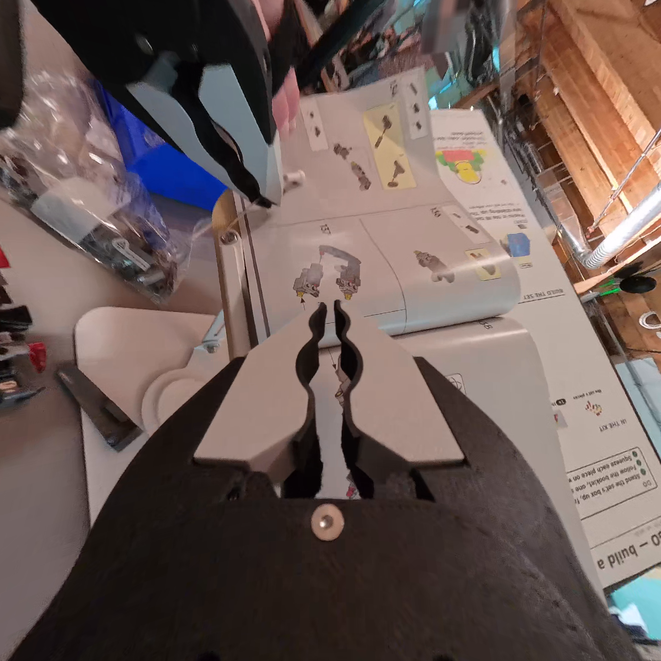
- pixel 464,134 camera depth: 299 mm
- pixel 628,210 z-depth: 4043 mm
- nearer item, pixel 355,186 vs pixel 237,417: pixel 237,417
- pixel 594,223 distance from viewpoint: 4552 mm
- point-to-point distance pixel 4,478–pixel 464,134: 498 mm
